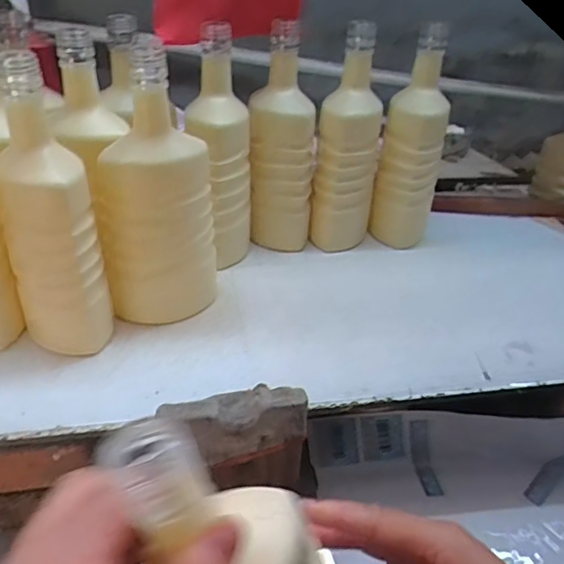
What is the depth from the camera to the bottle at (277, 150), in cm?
61.6
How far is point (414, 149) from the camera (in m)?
0.593
